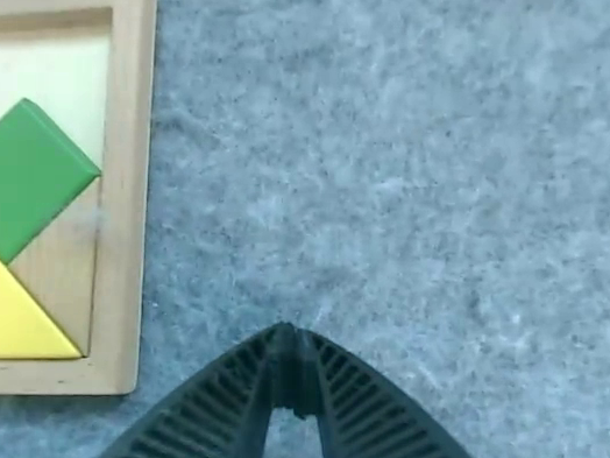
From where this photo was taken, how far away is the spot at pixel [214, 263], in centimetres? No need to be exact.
15 cm
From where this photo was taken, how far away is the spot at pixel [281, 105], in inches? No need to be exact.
6 in
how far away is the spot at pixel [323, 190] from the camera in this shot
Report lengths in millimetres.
147 mm
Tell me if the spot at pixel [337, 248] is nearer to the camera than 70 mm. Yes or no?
no
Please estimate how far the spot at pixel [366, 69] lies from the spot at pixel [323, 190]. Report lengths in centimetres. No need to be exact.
4 cm
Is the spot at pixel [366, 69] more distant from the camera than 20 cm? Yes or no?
no
